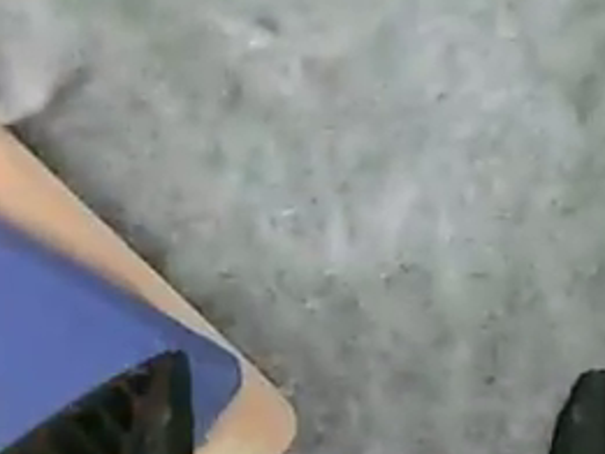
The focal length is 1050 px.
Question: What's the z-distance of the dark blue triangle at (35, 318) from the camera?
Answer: It's 146 millimeters away.

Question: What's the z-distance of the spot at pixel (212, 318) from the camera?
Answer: It's 162 millimeters away.

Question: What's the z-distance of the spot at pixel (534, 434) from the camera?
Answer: It's 178 millimeters away.

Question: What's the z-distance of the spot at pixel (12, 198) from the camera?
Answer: It's 144 millimeters away.

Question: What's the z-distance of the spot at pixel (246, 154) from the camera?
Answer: It's 154 millimeters away.

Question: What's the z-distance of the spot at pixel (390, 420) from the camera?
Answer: It's 172 millimeters away.

